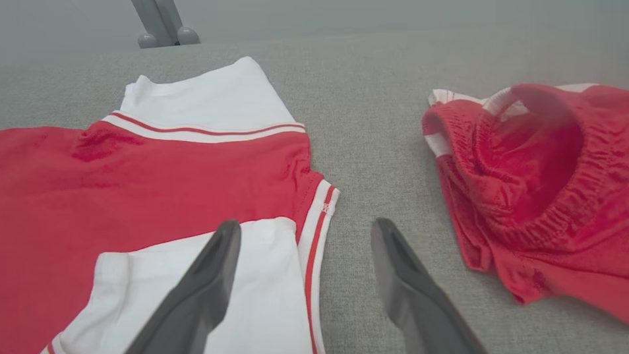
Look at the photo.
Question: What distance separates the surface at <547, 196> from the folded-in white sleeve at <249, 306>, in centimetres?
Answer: Close to 16.0 centimetres.

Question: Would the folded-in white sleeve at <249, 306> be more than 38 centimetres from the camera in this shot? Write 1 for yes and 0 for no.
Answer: 0

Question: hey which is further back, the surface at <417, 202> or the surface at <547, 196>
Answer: The surface at <417, 202>, I'd say.

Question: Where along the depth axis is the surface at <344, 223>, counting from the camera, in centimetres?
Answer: Depth: 20.3 centimetres.

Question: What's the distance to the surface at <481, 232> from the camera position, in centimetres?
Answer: Estimated at 18.5 centimetres.

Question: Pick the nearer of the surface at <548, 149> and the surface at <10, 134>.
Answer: The surface at <548, 149> is the nearer one.

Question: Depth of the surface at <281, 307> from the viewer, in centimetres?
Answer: 16.1 centimetres from the camera.

